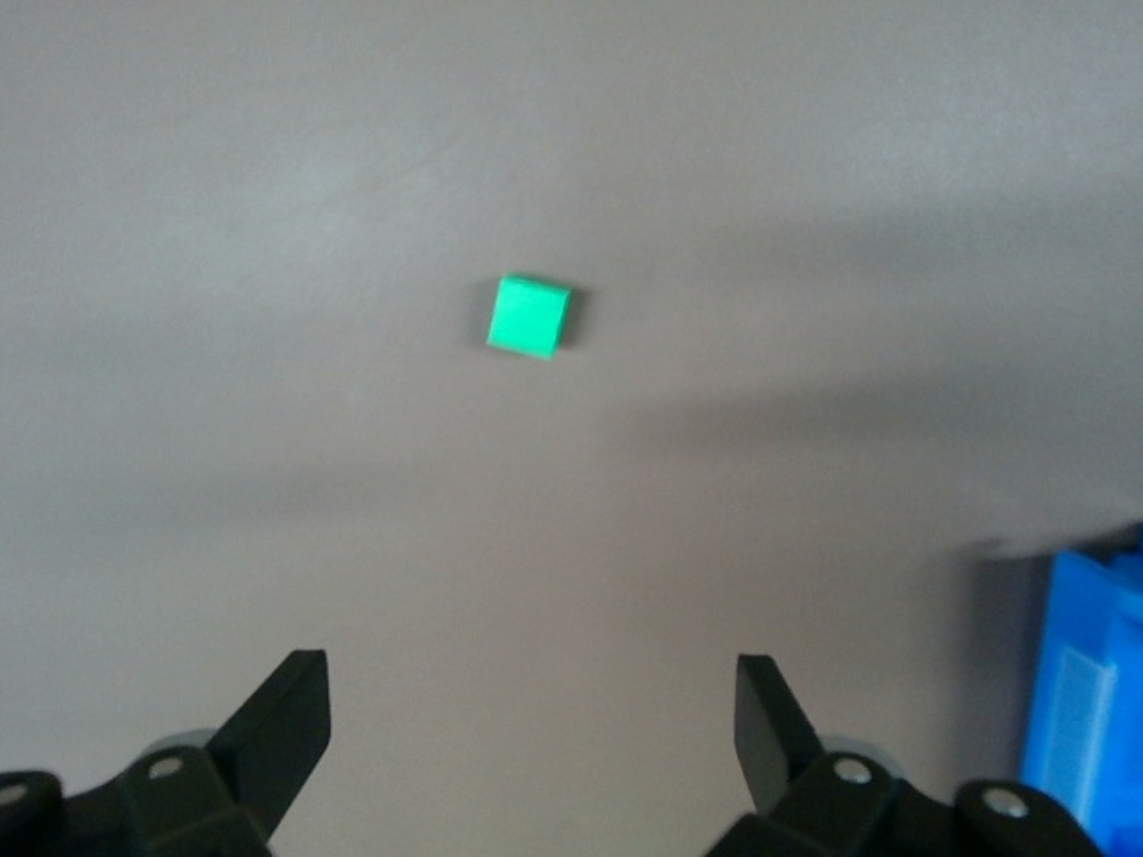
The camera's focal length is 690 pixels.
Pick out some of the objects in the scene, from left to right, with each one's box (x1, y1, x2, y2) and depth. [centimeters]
- green cube: [488, 275, 572, 359]; 37.1 cm
- blue plastic bin: [1022, 552, 1143, 857]; 35.6 cm

